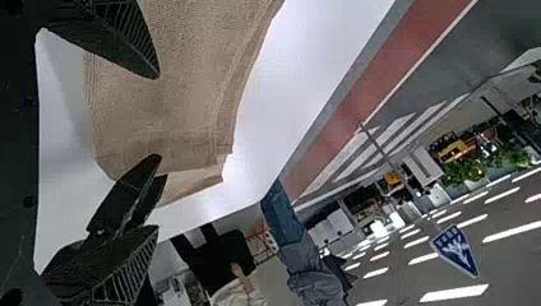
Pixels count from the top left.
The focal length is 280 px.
Find the depth of pixel (273, 58). No need to be exact. Reply in plain English.
Answer:
Roughly 37 centimeters from the viewpoint.
What's the distance between pixel (398, 29) and pixel (166, 70)? No need to be exact. Reply in plain English.
Answer:
I get 229 centimeters.
Of the two, pixel (243, 109) and pixel (166, 70), which is closest to the camera? Reply in plain English.
Answer:
Pixel (166, 70), by the look of it.
Depth of pixel (128, 153) from the viewer? No need to be exact. Reply in plain English.
Answer:
34 centimeters, roughly.
What's the depth to pixel (388, 209)? No need to be exact. Reply in plain English.
Answer:
Approximately 959 centimeters.
